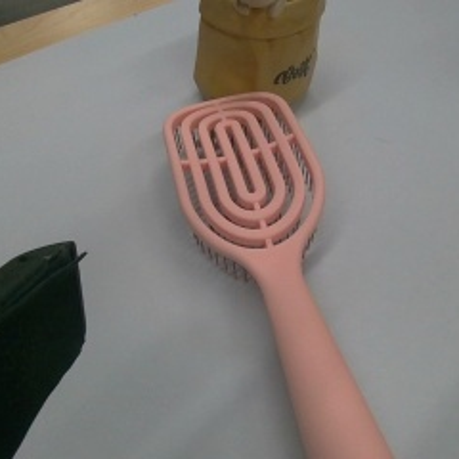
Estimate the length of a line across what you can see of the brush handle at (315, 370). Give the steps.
Physical span: about 2.4 cm
Endpoints: (287, 385), (343, 357)
Span in the image = sqrt((343 - 287)^2 + (385 - 357)^2) = 63 px
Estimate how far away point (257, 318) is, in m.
0.199
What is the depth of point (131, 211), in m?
0.235
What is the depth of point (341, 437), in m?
0.140
